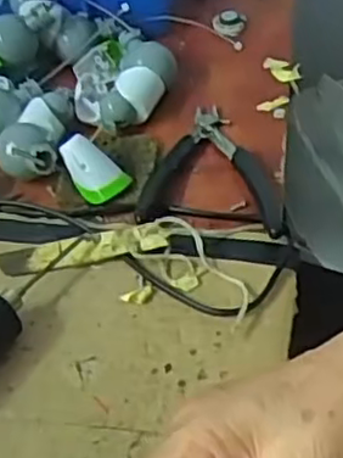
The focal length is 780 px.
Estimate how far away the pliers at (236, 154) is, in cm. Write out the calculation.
Opposite edges: (136, 205), (283, 206)
Actual span parallel to the image plane ~ 9.3 cm
Span in pixels = sqrt((283 - 136)**2 + (206 - 205)**2) = 147 px
Depth = focal length * actual span / span in pixels = 780 * 9.3 / 147 = 49.3 cm
